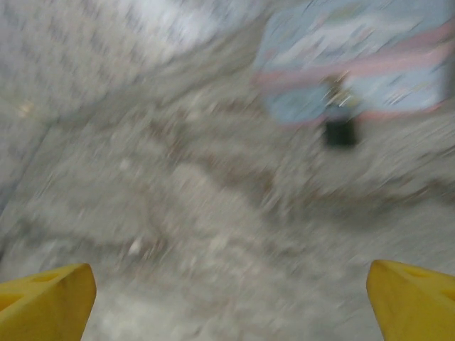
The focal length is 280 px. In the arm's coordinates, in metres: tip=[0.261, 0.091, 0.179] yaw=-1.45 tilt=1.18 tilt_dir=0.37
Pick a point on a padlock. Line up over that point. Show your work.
Padlock: at (339, 131)
Spot straight below the gripper: (345, 334)
Offset right in the image ~ 0.046 m (measured in the arm's xy plane; from this camera angle, the point appears left of the landing spot)
Offset up in the image ~ 0.168 m
Image right, in the arm's axes = (cos(yaw), sin(yaw)) = (cos(-1.45), sin(-1.45)) = (0.121, -0.993)
Image up, in the arm's axes = (-sin(yaw), cos(yaw)) = (0.993, 0.121)
Move = offset right * image right + offset up * image up = 0.046 * (0.121, -0.993) + 0.168 * (0.993, 0.121) = (0.172, -0.025) m
Goal = tip + move = (0.261, 0.091) + (0.172, -0.025) = (0.433, 0.066) m
Distance to move = sqrt(0.172**2 + (-0.025)**2) = 0.174 m
Lined up before moving (within 0.02 m)? 0.174 >= 0.02, so no
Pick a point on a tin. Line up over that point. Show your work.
Tin: at (355, 64)
Spot straight below the gripper: (345, 334)
Offset right in the image ~ 0.077 m
Offset up in the image ~ 0.185 m
Image right, in the arm's axes = (cos(yaw), sin(yaw)) = (cos(-1.45), sin(-1.45)) = (0.121, -0.993)
Image up, in the arm's axes = (-sin(yaw), cos(yaw)) = (0.993, 0.121)
Move = offset right * image right + offset up * image up = 0.077 * (0.121, -0.993) + 0.185 * (0.993, 0.121) = (0.193, -0.054) m
Goal = tip + move = (0.261, 0.091) + (0.193, -0.054) = (0.454, 0.037) m
Distance to move = sqrt(0.193**2 + (-0.054)**2) = 0.200 m
Lined up before moving (within 0.02 m)? 0.200 >= 0.02, so no
